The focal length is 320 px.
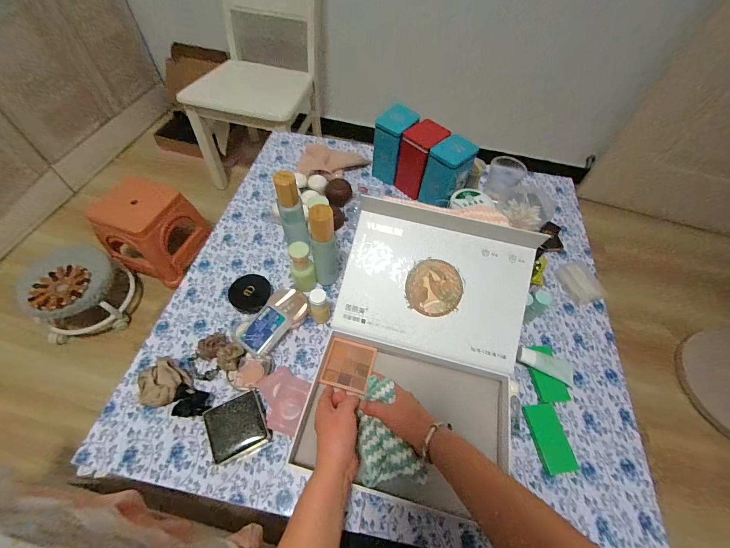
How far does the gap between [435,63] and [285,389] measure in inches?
61.17

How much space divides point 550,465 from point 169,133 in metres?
2.10

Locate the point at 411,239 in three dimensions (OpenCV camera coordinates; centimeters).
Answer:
(7.5, -5.6, 52.1)

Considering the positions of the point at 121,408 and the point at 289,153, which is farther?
the point at 289,153

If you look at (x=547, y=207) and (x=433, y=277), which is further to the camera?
(x=547, y=207)

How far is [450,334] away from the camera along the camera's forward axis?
497 mm

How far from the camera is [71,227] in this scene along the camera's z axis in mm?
1431

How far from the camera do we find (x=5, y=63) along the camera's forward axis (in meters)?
1.14

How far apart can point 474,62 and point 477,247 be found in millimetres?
1325

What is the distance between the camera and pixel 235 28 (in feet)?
4.43

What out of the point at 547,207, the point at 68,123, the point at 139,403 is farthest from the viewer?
the point at 68,123

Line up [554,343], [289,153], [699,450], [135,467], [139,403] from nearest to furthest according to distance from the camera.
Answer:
[135,467] < [139,403] < [554,343] < [289,153] < [699,450]

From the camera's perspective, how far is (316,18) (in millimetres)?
1283

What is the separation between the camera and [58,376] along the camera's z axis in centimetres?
100.7

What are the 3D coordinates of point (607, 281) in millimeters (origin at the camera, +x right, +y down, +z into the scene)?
(1079, 32, 1421)

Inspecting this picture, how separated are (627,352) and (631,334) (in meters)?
0.08

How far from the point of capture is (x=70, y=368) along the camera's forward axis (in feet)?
3.37

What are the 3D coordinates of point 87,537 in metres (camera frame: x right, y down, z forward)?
(-0.411, 0.391, 0.473)

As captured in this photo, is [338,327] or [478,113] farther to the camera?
[478,113]

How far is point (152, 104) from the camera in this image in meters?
1.67

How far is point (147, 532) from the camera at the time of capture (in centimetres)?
51.8

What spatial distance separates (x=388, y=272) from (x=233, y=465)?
35.0cm

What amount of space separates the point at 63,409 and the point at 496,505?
1249 mm
